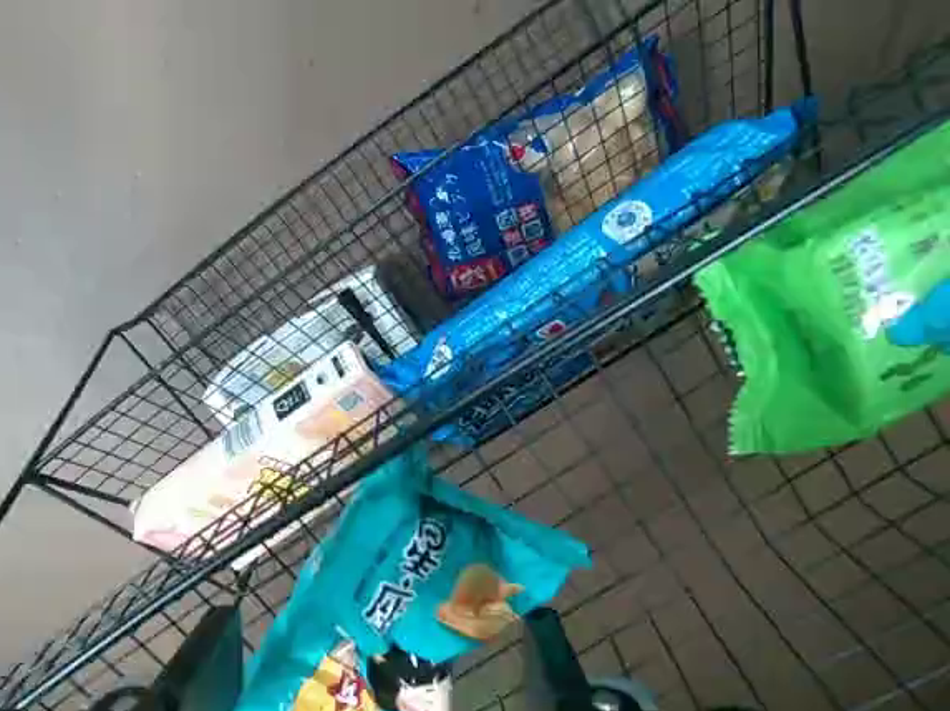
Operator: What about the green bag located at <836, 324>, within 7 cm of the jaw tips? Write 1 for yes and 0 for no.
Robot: 0
